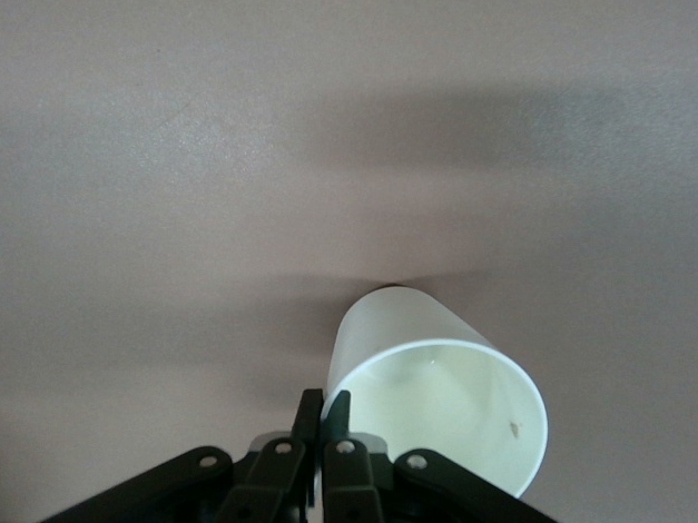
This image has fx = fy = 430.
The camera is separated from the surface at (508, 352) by 8.8 inches.
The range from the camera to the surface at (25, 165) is 7.9 inches.
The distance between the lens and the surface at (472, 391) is 7.5 inches.
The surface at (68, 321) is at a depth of 8.7 inches.
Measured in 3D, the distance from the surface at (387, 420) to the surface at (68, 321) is 6.7 inches.
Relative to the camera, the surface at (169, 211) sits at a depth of 8.1 inches.
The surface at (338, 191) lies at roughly 7.9 inches from the camera.
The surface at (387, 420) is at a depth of 8.0 inches.
